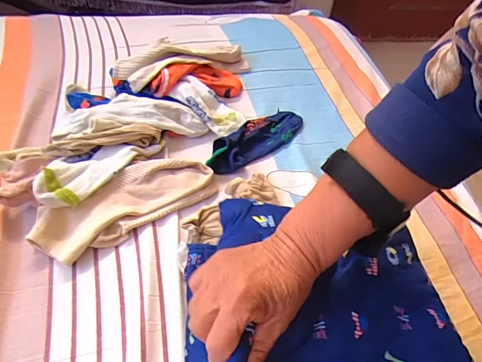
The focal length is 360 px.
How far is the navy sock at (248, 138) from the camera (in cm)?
54.8
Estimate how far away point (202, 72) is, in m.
0.59
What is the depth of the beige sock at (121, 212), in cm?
45.5
